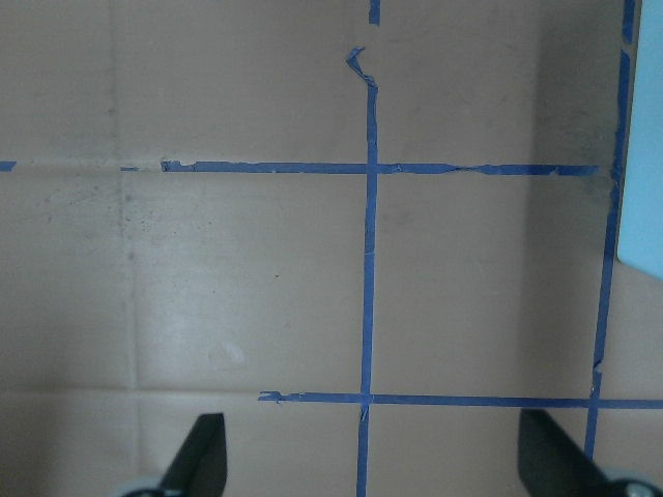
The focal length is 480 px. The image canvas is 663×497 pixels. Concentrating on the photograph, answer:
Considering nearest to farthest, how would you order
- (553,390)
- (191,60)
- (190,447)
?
(190,447)
(191,60)
(553,390)

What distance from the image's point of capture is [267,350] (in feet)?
1.65

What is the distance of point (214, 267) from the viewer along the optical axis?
490mm

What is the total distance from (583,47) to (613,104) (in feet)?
0.20

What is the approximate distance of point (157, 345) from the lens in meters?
0.50

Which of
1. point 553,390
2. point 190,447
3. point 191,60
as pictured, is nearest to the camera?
point 190,447

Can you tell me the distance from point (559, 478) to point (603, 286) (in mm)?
421

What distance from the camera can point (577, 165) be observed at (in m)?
0.47

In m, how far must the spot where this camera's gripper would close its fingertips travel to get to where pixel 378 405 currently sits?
0.36

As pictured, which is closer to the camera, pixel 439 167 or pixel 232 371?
pixel 439 167

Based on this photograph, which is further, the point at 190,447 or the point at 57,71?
the point at 57,71

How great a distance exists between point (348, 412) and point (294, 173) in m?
0.26

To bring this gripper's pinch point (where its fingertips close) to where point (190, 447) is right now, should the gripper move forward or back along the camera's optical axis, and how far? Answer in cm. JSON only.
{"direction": "back", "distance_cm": 3.7}

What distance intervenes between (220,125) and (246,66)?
62 mm

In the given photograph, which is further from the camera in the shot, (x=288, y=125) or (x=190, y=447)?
(x=288, y=125)

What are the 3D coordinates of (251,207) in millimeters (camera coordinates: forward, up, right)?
(480, 38, -87)

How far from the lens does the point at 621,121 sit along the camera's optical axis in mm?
458

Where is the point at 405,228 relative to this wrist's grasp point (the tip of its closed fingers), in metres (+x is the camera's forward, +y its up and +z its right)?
(0.319, 0.077, 0.057)

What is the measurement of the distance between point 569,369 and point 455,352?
119 millimetres

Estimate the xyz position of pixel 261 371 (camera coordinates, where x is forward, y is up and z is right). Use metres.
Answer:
(0.505, -0.133, -0.080)

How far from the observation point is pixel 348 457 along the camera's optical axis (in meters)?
0.52

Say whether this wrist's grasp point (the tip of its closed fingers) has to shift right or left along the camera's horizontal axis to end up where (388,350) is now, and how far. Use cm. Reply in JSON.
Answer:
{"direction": "right", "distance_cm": 4.2}

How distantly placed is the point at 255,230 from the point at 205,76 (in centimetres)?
15.7

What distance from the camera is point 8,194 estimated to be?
0.48m

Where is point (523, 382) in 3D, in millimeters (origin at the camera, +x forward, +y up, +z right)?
(499, -143, 194)

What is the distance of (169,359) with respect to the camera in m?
0.51

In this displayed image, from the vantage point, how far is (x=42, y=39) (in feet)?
1.51
